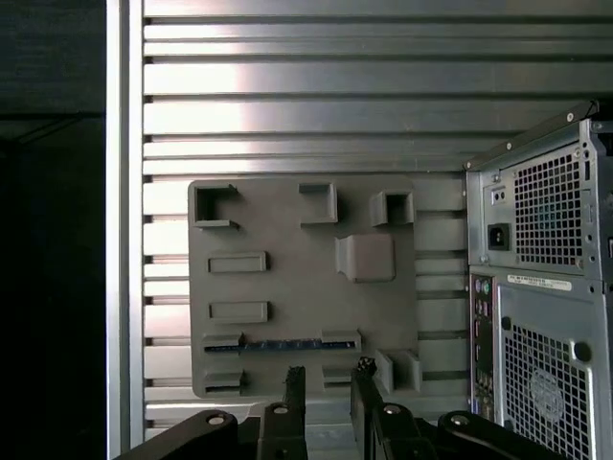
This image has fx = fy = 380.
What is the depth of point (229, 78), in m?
0.378
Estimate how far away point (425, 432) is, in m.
0.111
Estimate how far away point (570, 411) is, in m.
0.234
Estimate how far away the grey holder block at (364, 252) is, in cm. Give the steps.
True size ~ 2.8 cm
Endpoints: (364, 235), (366, 282)
Size in the image = sqrt((366 - 364)**2 + (282 - 235)**2) = 47 px
Depth = focal length * true size / size in the image = 380 * 2.8 / 47 = 22.6 cm
